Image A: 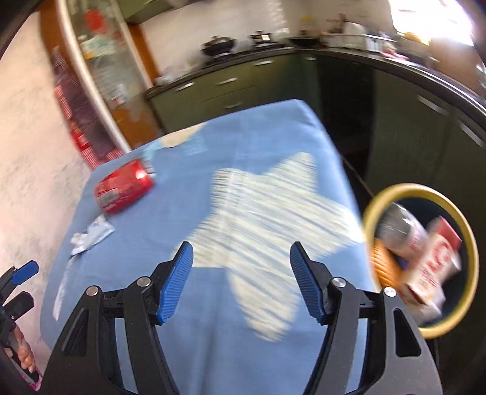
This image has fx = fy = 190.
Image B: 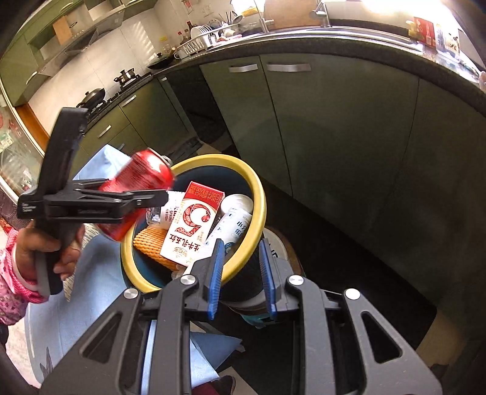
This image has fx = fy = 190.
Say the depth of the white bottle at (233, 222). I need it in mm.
Depth: 219 mm.
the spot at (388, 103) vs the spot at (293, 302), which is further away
That's the spot at (388, 103).
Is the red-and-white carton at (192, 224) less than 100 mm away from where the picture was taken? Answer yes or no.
No.
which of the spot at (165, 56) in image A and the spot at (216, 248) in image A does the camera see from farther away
The spot at (165, 56) in image A is the more distant one.
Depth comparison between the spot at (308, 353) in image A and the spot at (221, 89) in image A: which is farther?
The spot at (221, 89) in image A is more distant.
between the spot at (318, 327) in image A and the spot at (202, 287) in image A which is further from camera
The spot at (202, 287) in image A is more distant.
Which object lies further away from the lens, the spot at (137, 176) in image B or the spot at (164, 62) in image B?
That's the spot at (164, 62) in image B.
